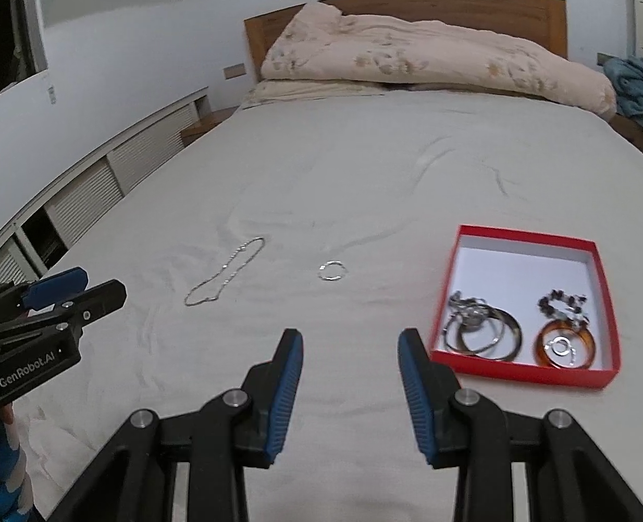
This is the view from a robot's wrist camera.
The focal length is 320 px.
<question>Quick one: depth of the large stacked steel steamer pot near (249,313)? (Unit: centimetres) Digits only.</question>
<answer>not found</answer>
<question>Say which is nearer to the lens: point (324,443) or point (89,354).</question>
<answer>point (324,443)</answer>
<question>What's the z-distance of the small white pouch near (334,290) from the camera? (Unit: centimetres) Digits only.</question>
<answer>not in view</answer>
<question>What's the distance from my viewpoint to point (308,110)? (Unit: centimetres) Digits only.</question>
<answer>117.7</answer>
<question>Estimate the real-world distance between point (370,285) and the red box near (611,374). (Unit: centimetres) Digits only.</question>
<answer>30.8</answer>
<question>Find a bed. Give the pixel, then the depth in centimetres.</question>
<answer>(356,153), 74.0 centimetres</answer>
